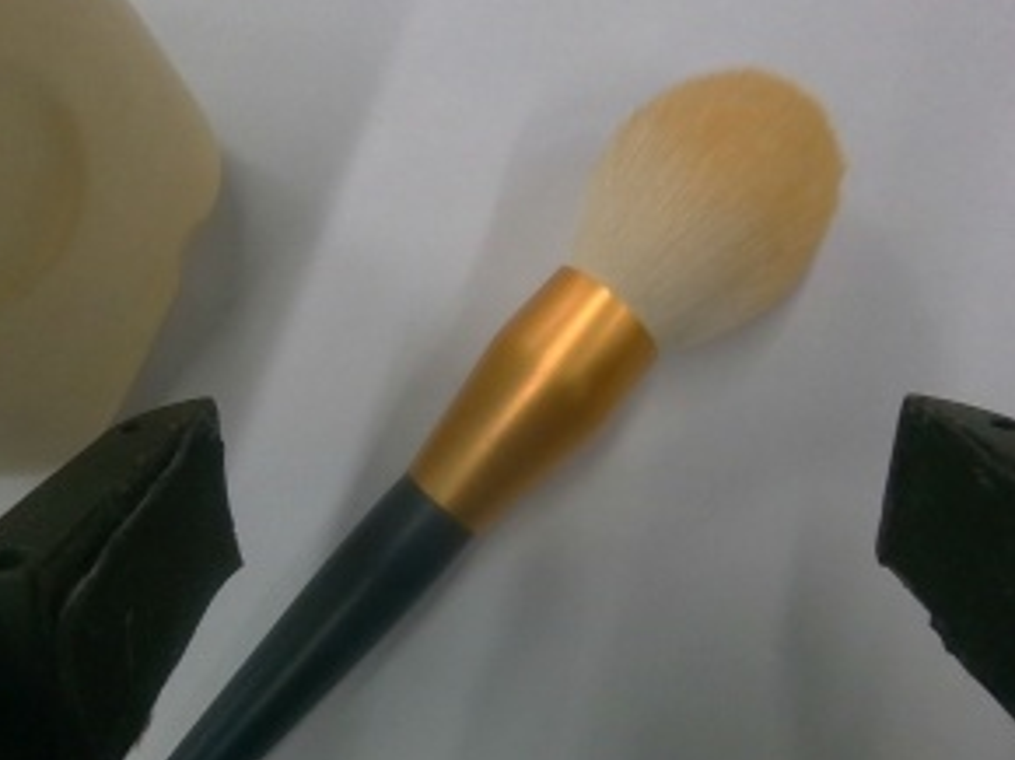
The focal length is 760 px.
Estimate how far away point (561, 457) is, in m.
0.134
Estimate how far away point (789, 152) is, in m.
0.123
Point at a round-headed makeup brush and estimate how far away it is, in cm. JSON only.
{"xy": [708, 201], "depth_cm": 12.0}
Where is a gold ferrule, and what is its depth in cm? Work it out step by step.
Pixel: (572, 355)
Opposite edges: (439, 500), (621, 301)
Apparent span = sqrt((621 - 439)^2 + (500 - 301)^2) = 270 px
Physical span: about 4.5 cm
Distance from the camera = focal length * physical span / apparent span = 760 * 4.5 / 270 = 12.7 cm
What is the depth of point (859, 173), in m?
0.158
